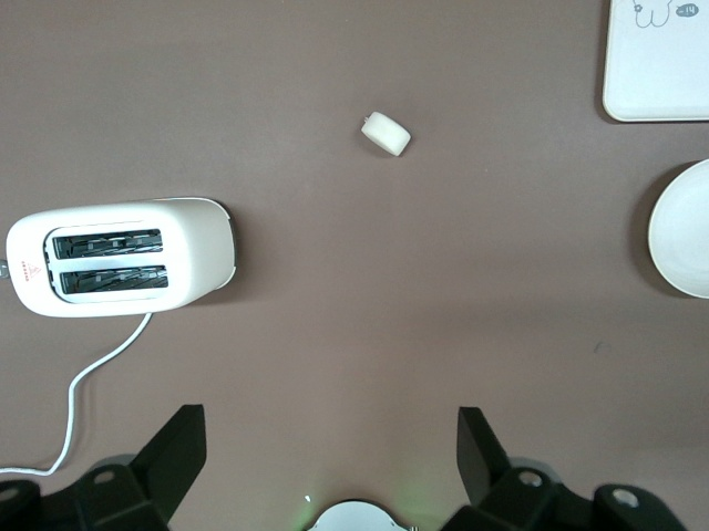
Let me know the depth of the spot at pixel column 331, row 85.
59.8 cm

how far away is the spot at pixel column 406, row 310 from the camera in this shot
64.5 cm

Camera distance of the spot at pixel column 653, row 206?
61.0 cm

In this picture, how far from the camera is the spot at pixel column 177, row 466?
12.8 cm

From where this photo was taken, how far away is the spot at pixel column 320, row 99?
60.1 cm

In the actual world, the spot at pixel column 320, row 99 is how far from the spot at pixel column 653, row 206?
49.8 cm

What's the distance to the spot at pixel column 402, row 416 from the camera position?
67.3 cm

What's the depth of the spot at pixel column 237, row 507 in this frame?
71.0 cm

